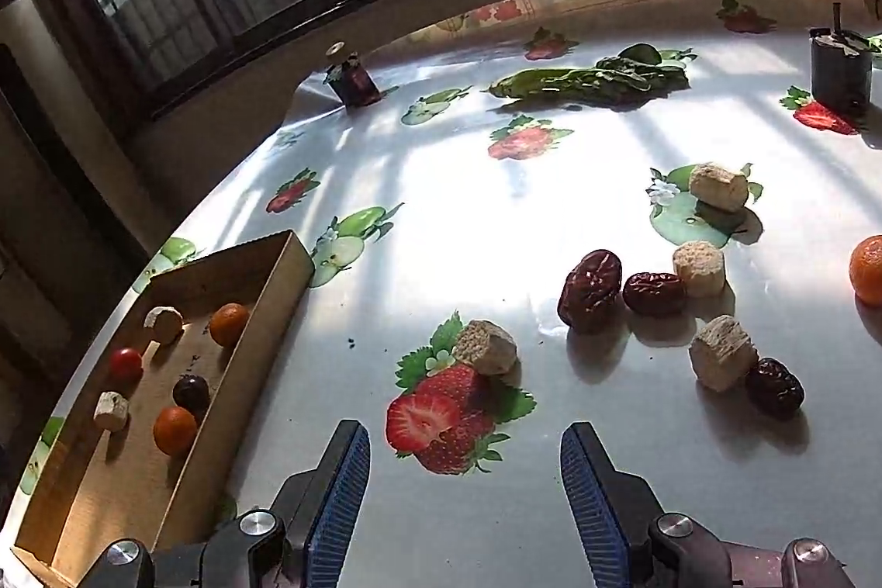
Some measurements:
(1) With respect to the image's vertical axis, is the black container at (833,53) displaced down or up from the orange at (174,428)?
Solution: Up
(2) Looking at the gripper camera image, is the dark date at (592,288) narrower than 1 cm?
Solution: No
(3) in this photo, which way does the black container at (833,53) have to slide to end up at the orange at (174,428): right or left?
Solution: Left
